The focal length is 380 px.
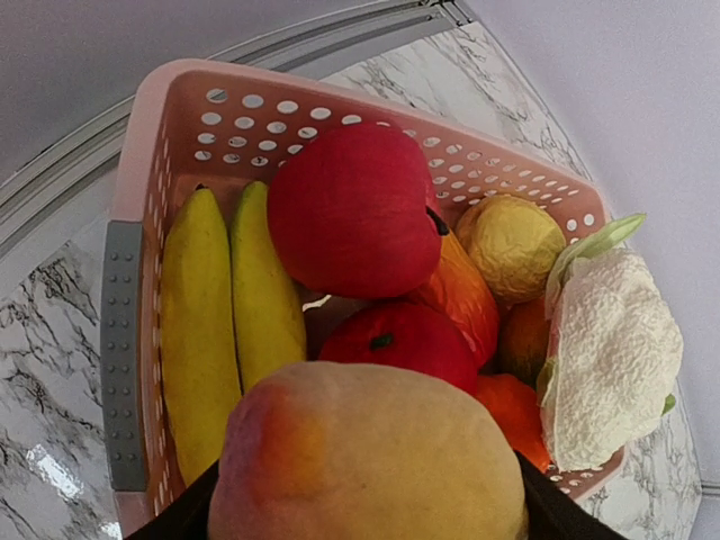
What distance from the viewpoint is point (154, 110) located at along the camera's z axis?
0.343ft

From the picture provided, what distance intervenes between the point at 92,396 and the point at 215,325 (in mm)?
79

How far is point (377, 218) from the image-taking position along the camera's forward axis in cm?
12.8

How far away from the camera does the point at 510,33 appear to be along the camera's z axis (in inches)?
15.25

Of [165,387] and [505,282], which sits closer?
[165,387]

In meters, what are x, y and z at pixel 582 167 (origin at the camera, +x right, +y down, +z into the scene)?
(0.268, -0.138, 0.407)

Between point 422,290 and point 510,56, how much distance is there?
0.383 m

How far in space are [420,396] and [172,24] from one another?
0.847 feet

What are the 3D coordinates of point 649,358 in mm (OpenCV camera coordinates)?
(122, 34, 130)

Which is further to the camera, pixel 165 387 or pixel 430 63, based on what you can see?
pixel 430 63

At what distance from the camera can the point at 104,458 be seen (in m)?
0.141

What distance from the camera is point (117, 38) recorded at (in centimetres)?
15.9

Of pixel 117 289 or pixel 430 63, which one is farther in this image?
pixel 430 63

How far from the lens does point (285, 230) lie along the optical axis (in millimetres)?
143

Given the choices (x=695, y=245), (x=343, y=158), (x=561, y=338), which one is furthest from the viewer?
(x=695, y=245)

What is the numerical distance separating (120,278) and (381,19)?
35.1cm

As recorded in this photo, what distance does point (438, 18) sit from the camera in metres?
0.348

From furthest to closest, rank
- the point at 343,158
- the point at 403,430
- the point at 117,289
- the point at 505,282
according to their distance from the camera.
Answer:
the point at 505,282
the point at 343,158
the point at 117,289
the point at 403,430

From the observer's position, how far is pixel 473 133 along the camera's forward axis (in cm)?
17.8

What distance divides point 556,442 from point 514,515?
0.342 ft

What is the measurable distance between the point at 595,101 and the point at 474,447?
475mm

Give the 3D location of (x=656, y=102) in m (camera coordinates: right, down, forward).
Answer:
(0.339, -0.205, 0.323)

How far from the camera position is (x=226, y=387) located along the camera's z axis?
15.0cm
